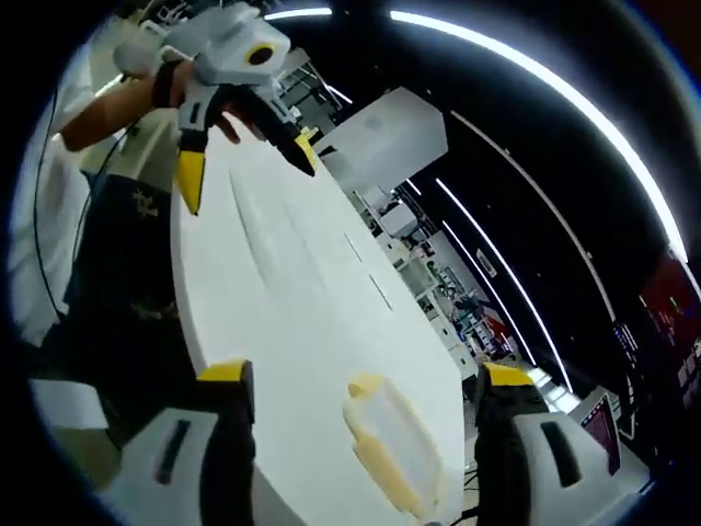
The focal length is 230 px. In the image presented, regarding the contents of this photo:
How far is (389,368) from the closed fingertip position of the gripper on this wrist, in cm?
28.7

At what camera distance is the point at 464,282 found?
444.4cm

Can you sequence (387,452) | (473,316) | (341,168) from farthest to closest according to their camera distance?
(473,316) → (341,168) → (387,452)

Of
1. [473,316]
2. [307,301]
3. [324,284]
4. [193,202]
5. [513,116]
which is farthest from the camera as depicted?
[473,316]

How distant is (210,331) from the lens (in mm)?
142

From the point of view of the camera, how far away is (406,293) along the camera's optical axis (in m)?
1.12

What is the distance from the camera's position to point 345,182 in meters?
3.02

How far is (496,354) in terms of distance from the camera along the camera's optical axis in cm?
408.1

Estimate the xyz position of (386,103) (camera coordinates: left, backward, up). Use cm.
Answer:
(-37.8, -307.2, 265.4)

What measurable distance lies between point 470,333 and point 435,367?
4281 mm

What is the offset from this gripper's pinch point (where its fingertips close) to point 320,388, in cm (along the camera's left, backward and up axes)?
(5.4, -8.1, -6.9)

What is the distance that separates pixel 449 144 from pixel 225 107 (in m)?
4.31

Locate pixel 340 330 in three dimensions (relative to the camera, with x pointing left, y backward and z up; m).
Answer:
(0.033, -0.327, -0.094)

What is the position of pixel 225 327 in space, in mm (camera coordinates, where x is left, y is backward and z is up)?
(111, -157, -49)

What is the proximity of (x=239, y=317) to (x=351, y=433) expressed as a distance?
161 mm

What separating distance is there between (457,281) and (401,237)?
2091 millimetres

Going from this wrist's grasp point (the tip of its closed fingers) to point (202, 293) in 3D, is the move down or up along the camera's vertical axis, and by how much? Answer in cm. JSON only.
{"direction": "up", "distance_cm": 3.3}

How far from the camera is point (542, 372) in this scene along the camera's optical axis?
3.80 metres

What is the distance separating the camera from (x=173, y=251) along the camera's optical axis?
15.0 cm

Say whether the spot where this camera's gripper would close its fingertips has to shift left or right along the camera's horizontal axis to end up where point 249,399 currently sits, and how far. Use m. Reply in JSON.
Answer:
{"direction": "left", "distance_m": 0.060}

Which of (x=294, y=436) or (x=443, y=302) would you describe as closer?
(x=294, y=436)

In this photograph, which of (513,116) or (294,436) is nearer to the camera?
(294,436)

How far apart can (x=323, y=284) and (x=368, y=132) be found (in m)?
3.36

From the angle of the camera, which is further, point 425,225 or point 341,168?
point 425,225

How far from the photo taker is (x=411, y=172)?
367.4 cm

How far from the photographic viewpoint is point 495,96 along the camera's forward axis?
5.834 feet

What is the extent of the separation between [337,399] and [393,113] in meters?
3.77
